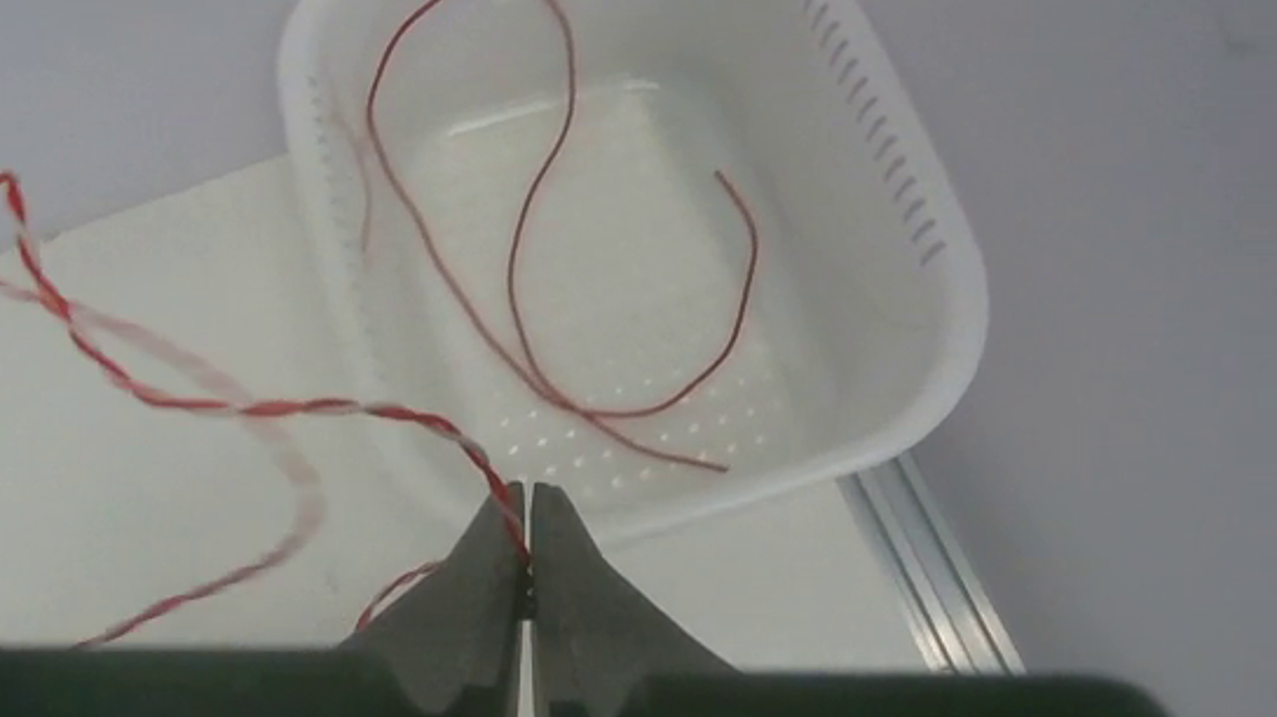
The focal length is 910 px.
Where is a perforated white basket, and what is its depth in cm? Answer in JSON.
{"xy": [732, 59], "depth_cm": 62.0}
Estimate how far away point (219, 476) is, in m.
0.577
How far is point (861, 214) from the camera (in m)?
0.523
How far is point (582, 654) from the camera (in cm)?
7.9
